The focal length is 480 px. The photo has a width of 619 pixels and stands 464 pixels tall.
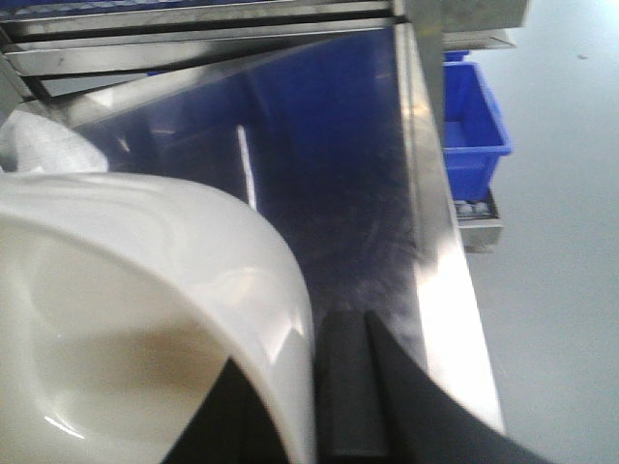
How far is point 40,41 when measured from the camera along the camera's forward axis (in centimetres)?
68.4

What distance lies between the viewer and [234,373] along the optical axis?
0.085 m

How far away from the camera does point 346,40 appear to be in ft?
2.030

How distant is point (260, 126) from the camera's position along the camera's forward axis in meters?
0.549

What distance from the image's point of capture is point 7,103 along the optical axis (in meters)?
0.714

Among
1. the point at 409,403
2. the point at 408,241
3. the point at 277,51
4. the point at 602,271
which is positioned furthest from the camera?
the point at 602,271

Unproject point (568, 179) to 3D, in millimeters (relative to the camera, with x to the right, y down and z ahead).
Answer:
(653, -91, 1213)

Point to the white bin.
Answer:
(145, 290)

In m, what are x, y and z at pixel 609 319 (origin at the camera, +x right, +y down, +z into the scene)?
(0.632, 0.220, 1.010)

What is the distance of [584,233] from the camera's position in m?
1.124

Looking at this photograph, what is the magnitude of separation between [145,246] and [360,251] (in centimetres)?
30.1

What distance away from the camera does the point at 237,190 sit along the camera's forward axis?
0.468 m

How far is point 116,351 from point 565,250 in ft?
3.739

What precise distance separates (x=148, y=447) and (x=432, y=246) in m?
0.255

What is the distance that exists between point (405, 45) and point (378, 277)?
0.347 meters

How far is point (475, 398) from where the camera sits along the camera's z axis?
0.892 ft

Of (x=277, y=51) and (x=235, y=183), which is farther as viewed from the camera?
(x=277, y=51)

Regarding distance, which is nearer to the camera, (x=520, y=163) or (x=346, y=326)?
(x=346, y=326)

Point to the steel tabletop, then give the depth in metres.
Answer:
(348, 145), 0.493 metres
